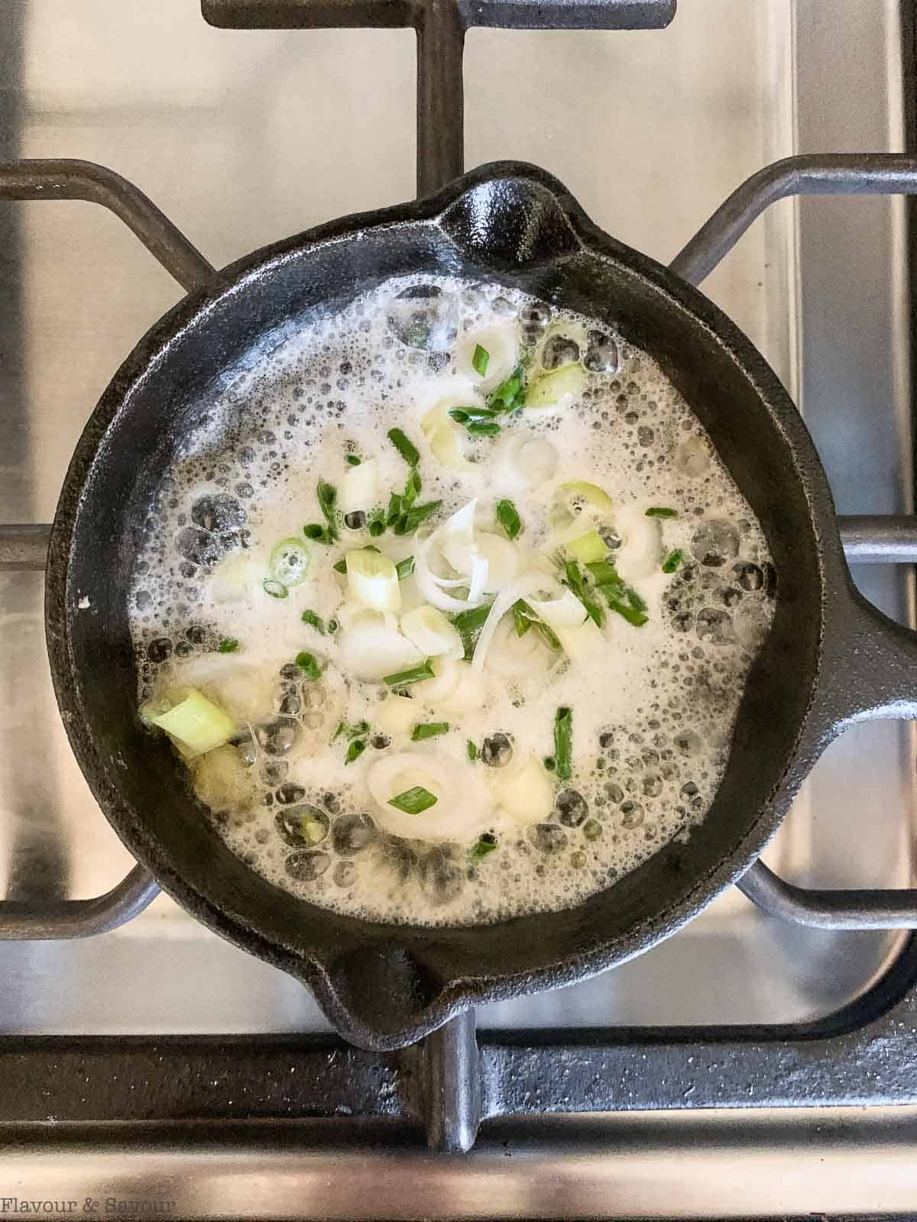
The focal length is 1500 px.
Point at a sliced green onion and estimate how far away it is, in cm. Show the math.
Pixel: (189, 720)
Endpoints: (147, 703), (230, 737)
Span in the image = √((230 - 147)² + (737 - 703)²) = 90 px
Actual span ≈ 1.9 cm
Distance from the camera = focal length · actual span / span in the image = 1500 · 1.9 / 90 = 31.7 cm
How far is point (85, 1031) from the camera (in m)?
0.357
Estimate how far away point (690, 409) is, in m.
0.325
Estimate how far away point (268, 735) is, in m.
0.327
